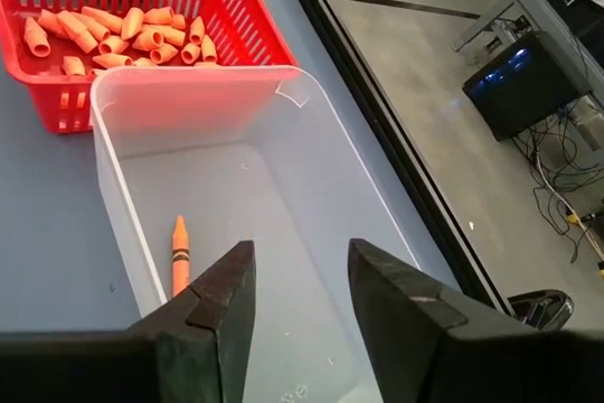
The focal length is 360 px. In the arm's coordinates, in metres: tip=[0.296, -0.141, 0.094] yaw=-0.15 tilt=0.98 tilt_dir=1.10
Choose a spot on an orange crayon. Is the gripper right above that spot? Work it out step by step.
Orange crayon: at (181, 252)
Where the gripper would land: (204, 328)
Error right in the picture ≈ -0.019 m
Error up in the picture ≈ 0.034 m
Picture right, in the arm's axes = (cos(yaw), sin(yaw)) = (cos(-0.15), sin(-0.15)) = (0.989, -0.149)
Picture up, in the arm's axes = (-sin(yaw), cos(yaw)) = (0.149, 0.989)
Move = error right × picture right + error up × picture up = -0.019 × (0.989, -0.149) + 0.034 × (0.149, 0.989) = (-0.014, 0.036) m
Goal = tip + move = (0.296, -0.141) + (-0.014, 0.036) = (0.282, -0.105) m
Distance to move = √((-0.014)² + 0.036²) = 0.039 m
Lined up (within 0.02 m)? 0.039 ≥ 0.02, so no
